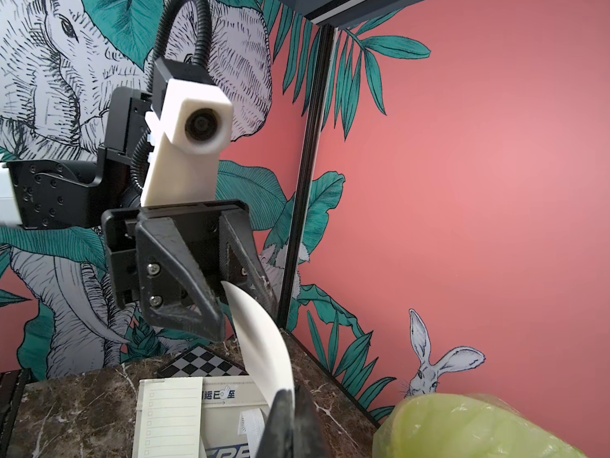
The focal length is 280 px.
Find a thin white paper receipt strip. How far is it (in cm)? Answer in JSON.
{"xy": [170, 426], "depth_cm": 34.2}
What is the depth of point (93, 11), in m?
0.55
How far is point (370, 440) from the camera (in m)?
0.65
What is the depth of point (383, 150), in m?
0.72
